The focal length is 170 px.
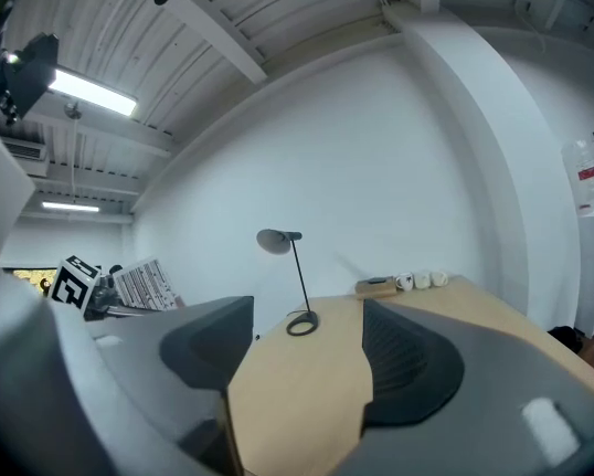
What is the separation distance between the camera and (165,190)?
2.209m

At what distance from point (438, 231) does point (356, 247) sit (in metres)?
0.507

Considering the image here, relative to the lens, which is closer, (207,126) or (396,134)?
(396,134)

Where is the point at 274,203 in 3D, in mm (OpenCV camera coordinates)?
(-176, -262, 1266)

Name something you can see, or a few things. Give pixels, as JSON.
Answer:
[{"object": "held stand", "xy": [146, 283]}]

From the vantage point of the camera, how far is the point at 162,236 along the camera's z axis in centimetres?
225.3

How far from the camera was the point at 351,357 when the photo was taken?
0.457 m

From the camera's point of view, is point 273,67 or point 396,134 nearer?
point 396,134

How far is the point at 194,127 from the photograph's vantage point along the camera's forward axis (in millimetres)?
1656

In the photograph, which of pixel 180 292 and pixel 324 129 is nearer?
pixel 324 129

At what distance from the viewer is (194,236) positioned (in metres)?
1.789

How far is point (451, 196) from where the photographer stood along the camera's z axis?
73.3cm

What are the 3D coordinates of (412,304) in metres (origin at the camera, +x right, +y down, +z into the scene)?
(0.520, 0.316, 0.657)

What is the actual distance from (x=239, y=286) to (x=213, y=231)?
0.613 meters

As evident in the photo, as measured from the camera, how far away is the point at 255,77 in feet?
3.613

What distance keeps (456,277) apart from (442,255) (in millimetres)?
152

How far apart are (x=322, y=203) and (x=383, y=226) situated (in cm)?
41.7

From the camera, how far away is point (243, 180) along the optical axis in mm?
1408
